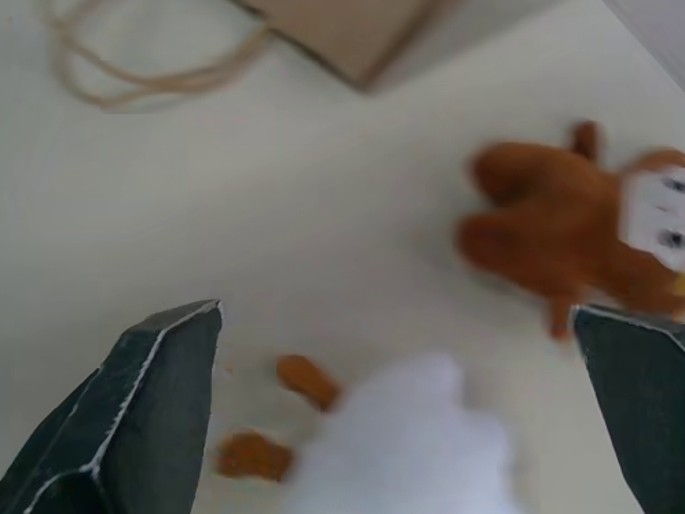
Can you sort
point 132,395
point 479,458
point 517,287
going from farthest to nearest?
1. point 517,287
2. point 479,458
3. point 132,395

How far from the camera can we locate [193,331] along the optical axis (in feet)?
0.279

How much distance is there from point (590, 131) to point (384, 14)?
112 mm

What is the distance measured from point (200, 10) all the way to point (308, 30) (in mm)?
65

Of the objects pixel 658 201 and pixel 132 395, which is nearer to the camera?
pixel 132 395

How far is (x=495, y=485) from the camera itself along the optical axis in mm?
171

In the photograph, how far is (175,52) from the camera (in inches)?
11.02

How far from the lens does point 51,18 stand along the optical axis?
283mm

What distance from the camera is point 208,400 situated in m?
0.093

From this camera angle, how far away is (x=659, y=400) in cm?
7.6

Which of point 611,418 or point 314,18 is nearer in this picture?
point 611,418

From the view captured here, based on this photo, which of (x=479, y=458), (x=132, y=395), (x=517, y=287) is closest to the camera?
(x=132, y=395)

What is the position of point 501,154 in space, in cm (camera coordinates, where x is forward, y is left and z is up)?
(23.0, -6.8, 4.4)

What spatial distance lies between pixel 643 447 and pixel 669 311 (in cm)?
15.7

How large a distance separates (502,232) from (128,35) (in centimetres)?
21.4

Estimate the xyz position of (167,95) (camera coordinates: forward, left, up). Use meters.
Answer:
(0.268, 0.086, 0.079)

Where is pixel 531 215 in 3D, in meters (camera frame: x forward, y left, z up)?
(0.215, -0.075, 0.017)

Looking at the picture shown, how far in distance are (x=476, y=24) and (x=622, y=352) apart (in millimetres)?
264

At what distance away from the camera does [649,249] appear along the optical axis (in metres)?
0.206

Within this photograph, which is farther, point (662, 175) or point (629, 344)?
point (662, 175)

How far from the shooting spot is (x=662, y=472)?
0.246ft

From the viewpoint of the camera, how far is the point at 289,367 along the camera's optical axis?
20.0 cm

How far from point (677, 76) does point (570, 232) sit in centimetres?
16.3
